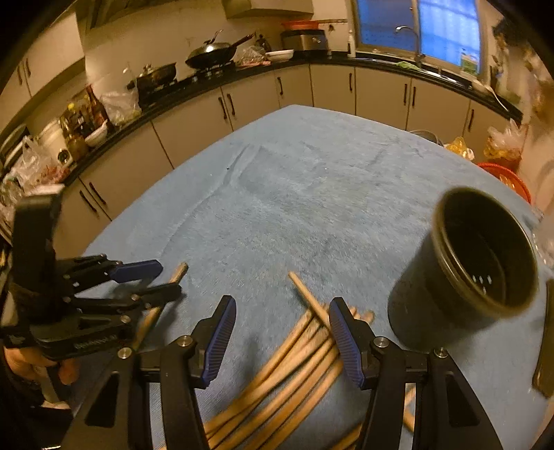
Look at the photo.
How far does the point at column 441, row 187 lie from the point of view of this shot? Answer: Looks like 0.21m.
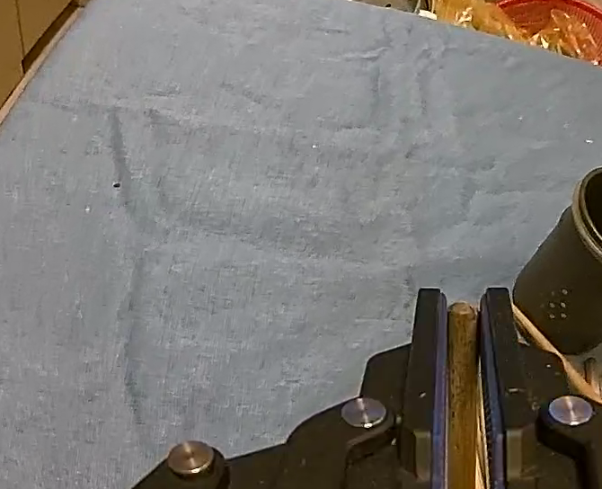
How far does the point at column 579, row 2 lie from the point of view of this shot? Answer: Looks like 0.84m.
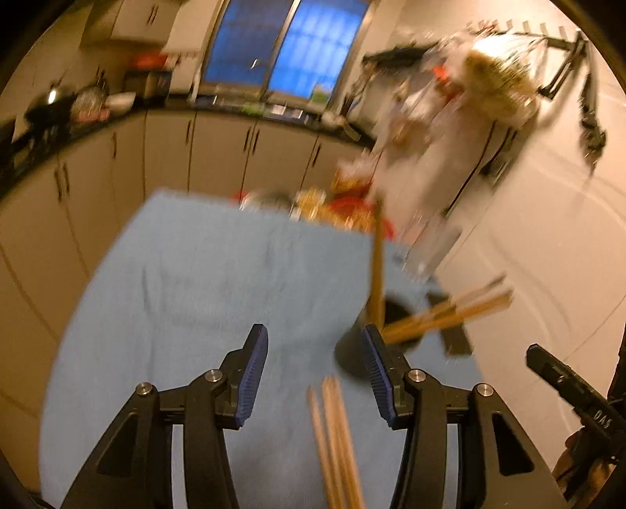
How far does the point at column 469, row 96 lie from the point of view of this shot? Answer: Looks like 0.42m.
